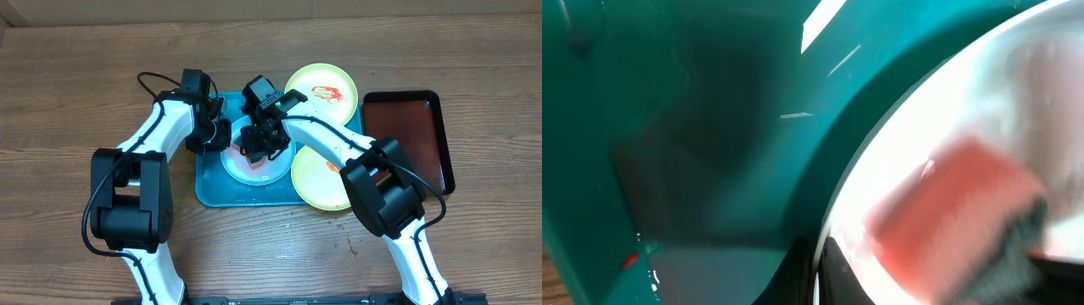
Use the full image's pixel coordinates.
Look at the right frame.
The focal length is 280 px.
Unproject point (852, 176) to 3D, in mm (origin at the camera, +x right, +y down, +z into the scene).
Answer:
(14, 8, 95)

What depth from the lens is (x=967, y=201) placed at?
0.358ft

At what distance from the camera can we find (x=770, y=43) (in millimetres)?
75

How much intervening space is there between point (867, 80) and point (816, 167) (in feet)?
0.105

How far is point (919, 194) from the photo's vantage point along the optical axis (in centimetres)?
10.4

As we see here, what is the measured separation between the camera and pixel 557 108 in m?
0.068

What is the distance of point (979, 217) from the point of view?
0.367 ft

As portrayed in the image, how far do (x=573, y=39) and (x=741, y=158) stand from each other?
0.162ft

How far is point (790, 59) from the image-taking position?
0.255 ft

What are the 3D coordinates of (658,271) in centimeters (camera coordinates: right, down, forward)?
(-5.2, 3.9, 9.1)

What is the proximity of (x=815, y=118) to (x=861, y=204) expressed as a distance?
0.118 feet

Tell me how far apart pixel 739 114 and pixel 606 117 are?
3.5cm

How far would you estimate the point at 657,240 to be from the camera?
0.287 ft

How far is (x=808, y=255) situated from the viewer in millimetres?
83

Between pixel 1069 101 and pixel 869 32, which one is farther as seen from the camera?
pixel 1069 101

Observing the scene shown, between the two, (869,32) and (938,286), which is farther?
(938,286)

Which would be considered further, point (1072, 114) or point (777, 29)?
point (1072, 114)
